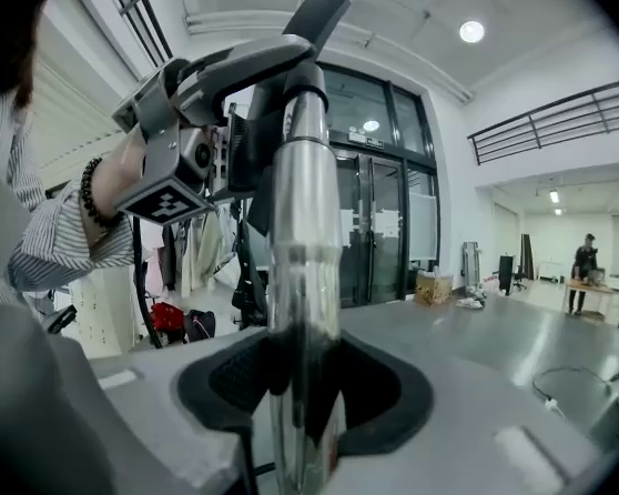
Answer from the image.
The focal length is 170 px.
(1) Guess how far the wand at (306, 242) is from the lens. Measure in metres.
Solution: Roughly 0.082 m.
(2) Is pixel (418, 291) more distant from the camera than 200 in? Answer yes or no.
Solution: No.
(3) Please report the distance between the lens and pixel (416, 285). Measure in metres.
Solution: Roughly 2.845 m.
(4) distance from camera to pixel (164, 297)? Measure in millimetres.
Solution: Roughly 1484 mm.
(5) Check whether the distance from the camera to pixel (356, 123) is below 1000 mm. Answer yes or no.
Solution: No.
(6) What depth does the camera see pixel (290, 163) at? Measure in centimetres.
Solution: Roughly 9.1 cm.
